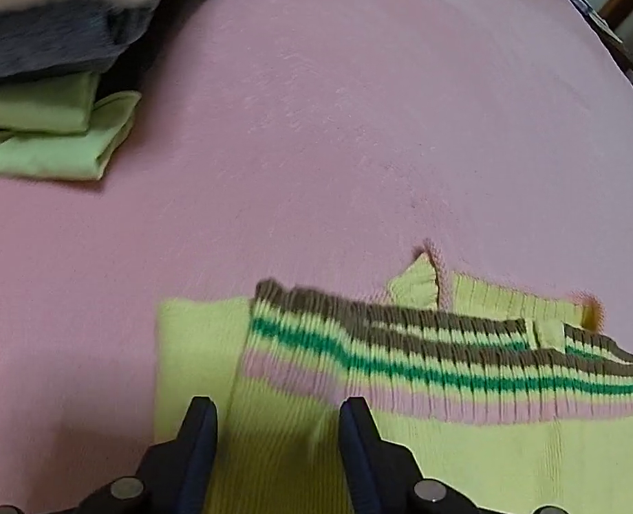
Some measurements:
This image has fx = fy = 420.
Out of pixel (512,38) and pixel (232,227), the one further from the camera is pixel (512,38).
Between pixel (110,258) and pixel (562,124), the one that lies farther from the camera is pixel (562,124).
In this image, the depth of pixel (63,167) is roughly 6.2 in.
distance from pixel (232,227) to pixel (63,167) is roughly 3.1 in
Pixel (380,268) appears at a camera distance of 7.8 in.
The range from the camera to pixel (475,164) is 10.8 in.
